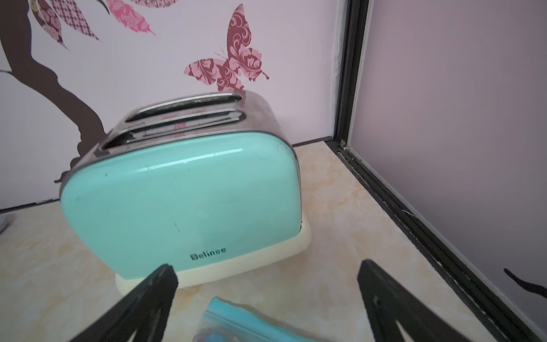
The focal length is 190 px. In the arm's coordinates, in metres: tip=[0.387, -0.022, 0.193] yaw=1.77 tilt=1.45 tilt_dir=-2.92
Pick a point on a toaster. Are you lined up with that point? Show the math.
Toaster: pixel (178, 201)
Spot straight below the gripper: below the picture
Offset right in the picture: about -0.097 m
Offset up in the picture: about 0.091 m
Picture right, in the arm's axes = (cos(yaw), sin(yaw)) = (cos(1.77), sin(1.77)) = (-0.198, 0.980)
Picture up, in the arm's axes = (-sin(yaw), cos(yaw)) = (-0.980, -0.198)
Move = offset right * picture right + offset up * picture up = -0.097 * (-0.198, 0.980) + 0.091 * (-0.980, -0.198) = (-0.070, -0.113) m
New position = tip + move = (0.387, -0.022) + (-0.070, -0.113) = (0.317, -0.135) m
Length of the move = sqrt((-0.070)^2 + (-0.113)^2) = 0.133 m
Lined up (within 0.02 m)? 0.133 >= 0.02, so no
